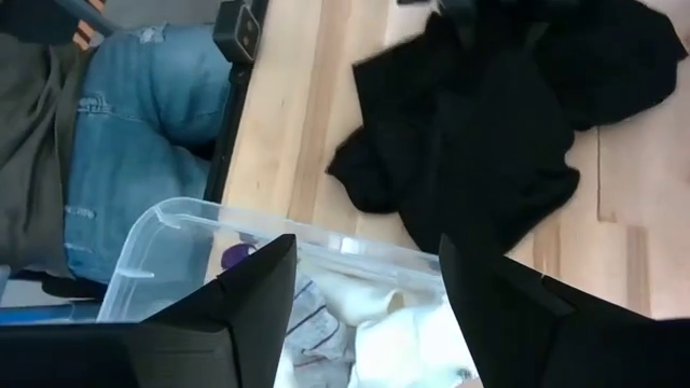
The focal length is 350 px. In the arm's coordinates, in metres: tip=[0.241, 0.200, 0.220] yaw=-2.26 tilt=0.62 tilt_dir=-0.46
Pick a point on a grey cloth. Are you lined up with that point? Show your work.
Grey cloth: at (319, 340)
Where the gripper would land if it went straight down: (394, 271)
Gap right in the picture ≈ -0.057 m
Gap up in the picture ≈ -0.052 m
Picture right, in the arm's axes = (cos(yaw), sin(yaw)) = (cos(-2.26), sin(-2.26)) = (-0.636, -0.772)
Picture up, in the arm's axes = (-sin(yaw), cos(yaw)) = (0.772, -0.636)
Move = gap right × picture right + gap up × picture up = -0.057 × (-0.636, -0.772) + (-0.052) × (0.772, -0.636) = (-0.004, 0.077) m
New position = tip + move = (0.241, 0.200) + (-0.004, 0.077) = (0.237, 0.277) m
Length of the move = √((-0.004)² + 0.077²) = 0.077 m
Lined up (within 0.02 m)? 0.077 ≥ 0.02, so no
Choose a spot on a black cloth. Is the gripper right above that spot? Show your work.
Black cloth: at (475, 109)
Where the gripper would land if it went straight down: (394, 271)
Gap right in the picture ≈ 0.074 m
Gap up in the picture ≈ 0.132 m
Picture right, in the arm's axes = (cos(yaw), sin(yaw)) = (cos(-2.26), sin(-2.26)) = (-0.636, -0.772)
Picture up, in the arm's axes = (-sin(yaw), cos(yaw)) = (0.772, -0.636)
Move = gap right × picture right + gap up × picture up = 0.074 × (-0.636, -0.772) + 0.132 × (0.772, -0.636) = (0.055, -0.141) m
New position = tip + move = (0.241, 0.200) + (0.055, -0.141) = (0.296, 0.059) m
Length of the move = √(0.055² + (-0.141)²) = 0.151 m
Lined up (within 0.02 m)? 0.151 ≥ 0.02, so no
